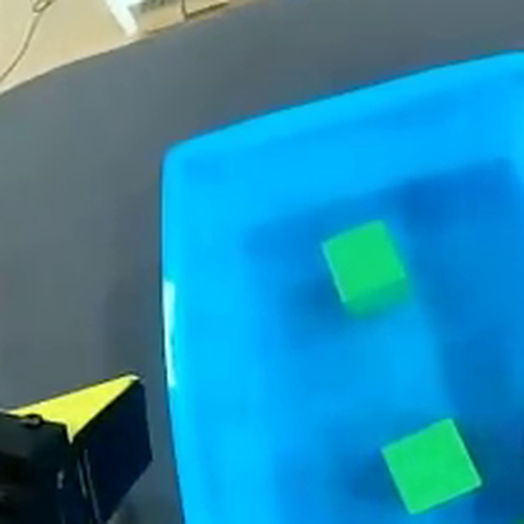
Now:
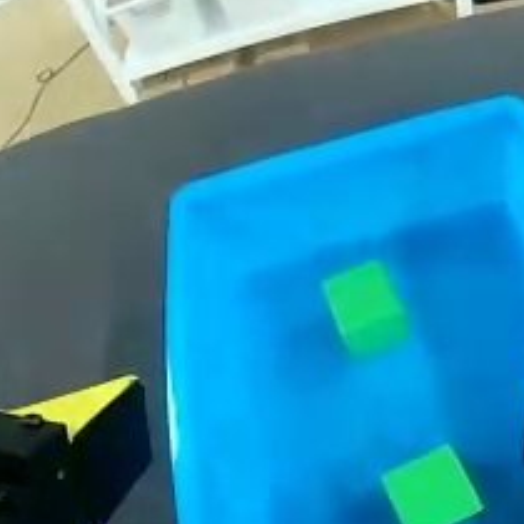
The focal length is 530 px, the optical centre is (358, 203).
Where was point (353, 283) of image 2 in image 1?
[354, 244]
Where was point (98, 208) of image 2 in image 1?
[93, 158]
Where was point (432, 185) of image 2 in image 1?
[439, 144]
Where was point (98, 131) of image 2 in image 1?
[92, 76]
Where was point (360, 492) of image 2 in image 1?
[362, 459]
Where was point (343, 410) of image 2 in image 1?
[344, 375]
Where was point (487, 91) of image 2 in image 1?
[498, 44]
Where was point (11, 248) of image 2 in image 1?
[6, 203]
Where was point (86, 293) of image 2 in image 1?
[83, 249]
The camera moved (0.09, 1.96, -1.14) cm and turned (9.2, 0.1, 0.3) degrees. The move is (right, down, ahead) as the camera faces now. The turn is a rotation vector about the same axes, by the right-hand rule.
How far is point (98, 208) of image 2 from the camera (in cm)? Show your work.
Match in image 1: (93, 158)
Lens distortion: too large to triangulate
Estimated depth ≈ 34.3 cm
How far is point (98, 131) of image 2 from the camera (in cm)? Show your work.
Match in image 1: (92, 76)
Lens distortion: too large to triangulate
Estimated depth ≈ 39.8 cm
